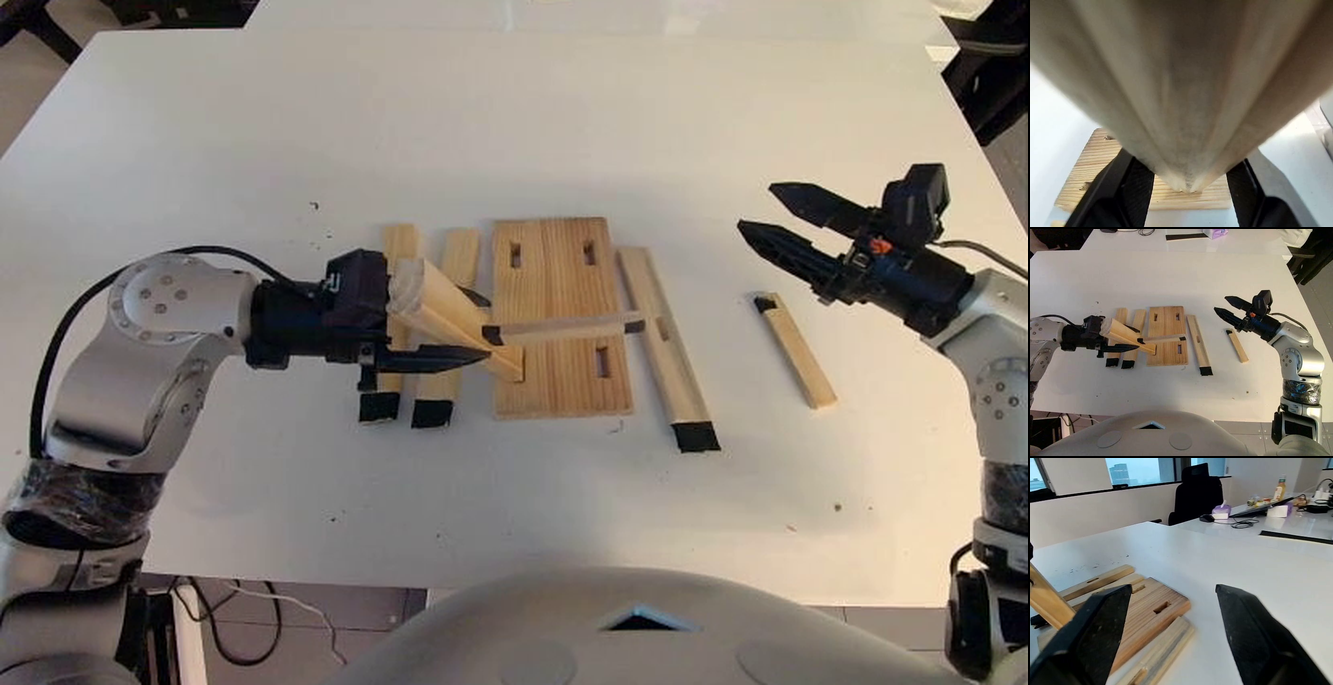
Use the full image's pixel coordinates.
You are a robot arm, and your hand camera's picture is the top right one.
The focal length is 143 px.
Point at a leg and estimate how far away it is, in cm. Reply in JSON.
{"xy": [1181, 95], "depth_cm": 4.2}
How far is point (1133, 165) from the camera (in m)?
0.063
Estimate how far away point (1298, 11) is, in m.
0.031
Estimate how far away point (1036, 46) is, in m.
0.035
